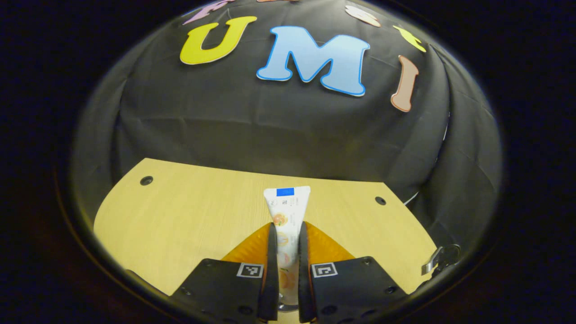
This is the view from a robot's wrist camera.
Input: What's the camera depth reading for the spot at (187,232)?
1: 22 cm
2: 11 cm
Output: 1
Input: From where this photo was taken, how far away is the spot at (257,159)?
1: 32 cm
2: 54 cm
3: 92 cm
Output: 2
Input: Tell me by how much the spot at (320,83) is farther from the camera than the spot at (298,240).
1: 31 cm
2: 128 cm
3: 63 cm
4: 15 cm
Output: 1
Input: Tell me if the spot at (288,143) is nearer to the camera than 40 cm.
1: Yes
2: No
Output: 2
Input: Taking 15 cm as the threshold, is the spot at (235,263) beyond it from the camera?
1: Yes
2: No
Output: 2
